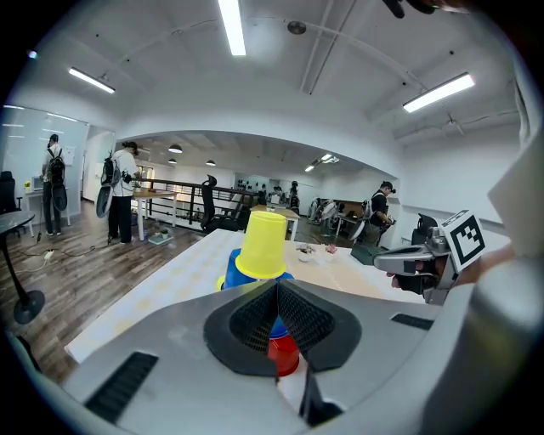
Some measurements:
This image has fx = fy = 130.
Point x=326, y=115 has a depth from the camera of 2.19 metres.
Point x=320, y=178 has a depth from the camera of 4.95 metres.
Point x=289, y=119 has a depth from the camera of 2.19 metres.
